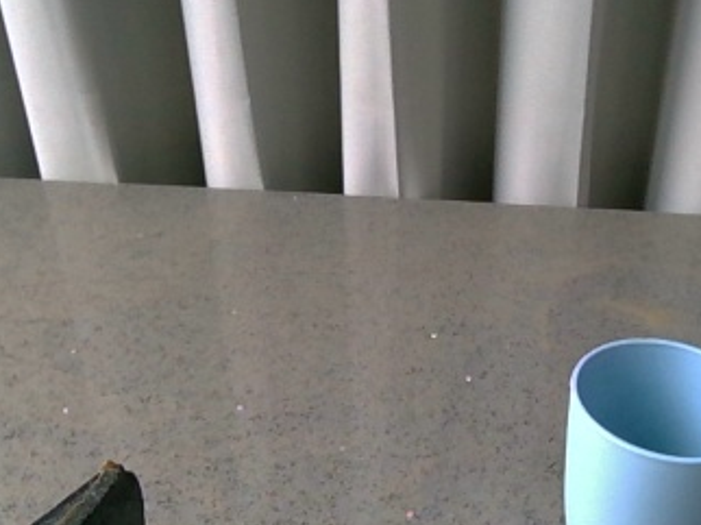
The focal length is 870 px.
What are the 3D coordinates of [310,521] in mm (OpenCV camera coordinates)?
(-19, 128, 423)

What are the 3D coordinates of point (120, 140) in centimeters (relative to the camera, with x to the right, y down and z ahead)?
(-19.8, -10.4, 77.3)

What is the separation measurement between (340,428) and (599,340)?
0.614 feet

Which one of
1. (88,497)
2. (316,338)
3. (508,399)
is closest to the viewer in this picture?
(88,497)

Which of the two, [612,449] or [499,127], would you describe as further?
[499,127]

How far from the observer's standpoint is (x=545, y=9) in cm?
65.1

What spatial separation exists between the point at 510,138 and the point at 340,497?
389mm

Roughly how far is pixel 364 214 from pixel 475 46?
163mm

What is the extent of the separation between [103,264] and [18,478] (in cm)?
23.7

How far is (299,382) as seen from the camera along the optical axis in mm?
525

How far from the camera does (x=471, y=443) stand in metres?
0.47

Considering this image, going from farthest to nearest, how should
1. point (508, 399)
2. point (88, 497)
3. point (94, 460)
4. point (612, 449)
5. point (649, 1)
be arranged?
point (649, 1) > point (508, 399) > point (94, 460) > point (612, 449) > point (88, 497)

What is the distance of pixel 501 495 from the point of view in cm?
43.5

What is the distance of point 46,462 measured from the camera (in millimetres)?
468

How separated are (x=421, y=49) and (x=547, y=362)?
0.894 feet

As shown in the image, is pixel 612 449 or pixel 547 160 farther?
pixel 547 160

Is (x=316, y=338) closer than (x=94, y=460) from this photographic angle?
No

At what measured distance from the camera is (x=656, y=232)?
70.0 centimetres

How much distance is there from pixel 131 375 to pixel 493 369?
0.727ft

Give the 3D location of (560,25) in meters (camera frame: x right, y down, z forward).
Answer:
(0.158, -0.177, 0.654)

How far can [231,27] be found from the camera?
68.6 cm

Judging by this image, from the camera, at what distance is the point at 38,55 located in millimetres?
729

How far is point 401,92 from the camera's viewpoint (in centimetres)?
68.8
